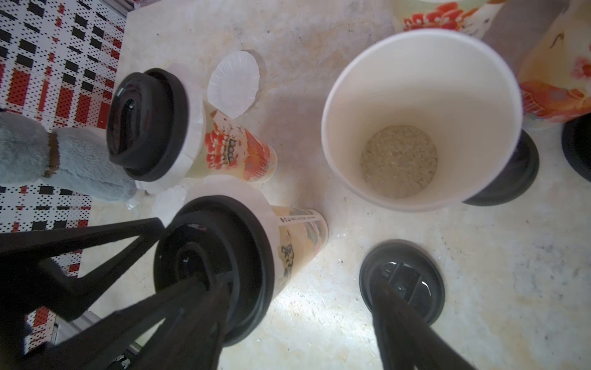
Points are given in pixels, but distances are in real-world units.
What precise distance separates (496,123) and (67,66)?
81.0cm

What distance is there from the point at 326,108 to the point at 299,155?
0.633ft

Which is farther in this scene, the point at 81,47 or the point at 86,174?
the point at 81,47

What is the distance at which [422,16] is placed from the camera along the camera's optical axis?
13.8cm

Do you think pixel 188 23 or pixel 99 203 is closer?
pixel 188 23

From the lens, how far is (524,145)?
0.20 m

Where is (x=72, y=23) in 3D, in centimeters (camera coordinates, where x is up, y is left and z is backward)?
(36.0, 55.2, -50.5)

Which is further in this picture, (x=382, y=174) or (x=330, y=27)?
(x=330, y=27)

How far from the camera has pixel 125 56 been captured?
53.9 cm

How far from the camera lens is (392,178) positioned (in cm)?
20.6

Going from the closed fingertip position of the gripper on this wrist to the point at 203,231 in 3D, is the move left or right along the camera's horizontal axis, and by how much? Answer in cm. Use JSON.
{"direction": "left", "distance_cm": 5.8}

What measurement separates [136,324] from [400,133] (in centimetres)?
23.3

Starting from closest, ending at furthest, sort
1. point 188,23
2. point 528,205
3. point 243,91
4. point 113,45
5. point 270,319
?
point 528,205 < point 270,319 < point 243,91 < point 188,23 < point 113,45

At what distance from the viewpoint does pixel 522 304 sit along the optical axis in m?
0.20

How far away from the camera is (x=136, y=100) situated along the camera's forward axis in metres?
0.17

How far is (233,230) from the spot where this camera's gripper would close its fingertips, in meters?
0.05

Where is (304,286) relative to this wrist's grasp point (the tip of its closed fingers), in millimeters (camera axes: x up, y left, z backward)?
(-86, -10, -196)

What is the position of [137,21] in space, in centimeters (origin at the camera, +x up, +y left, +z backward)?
(38.8, 41.6, -53.5)

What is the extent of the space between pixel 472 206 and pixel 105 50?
0.87 m

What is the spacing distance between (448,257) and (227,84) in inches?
16.40

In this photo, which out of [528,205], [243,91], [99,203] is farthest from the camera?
[99,203]

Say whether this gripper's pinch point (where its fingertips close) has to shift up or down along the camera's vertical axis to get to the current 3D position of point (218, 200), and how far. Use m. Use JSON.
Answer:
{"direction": "up", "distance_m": 0.040}

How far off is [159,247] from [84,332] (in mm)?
56

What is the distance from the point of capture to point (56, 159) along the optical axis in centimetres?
36.1

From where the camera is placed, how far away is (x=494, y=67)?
0.10m

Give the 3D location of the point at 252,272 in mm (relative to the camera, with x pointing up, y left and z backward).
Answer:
(-48, 25, -117)

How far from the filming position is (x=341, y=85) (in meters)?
0.12
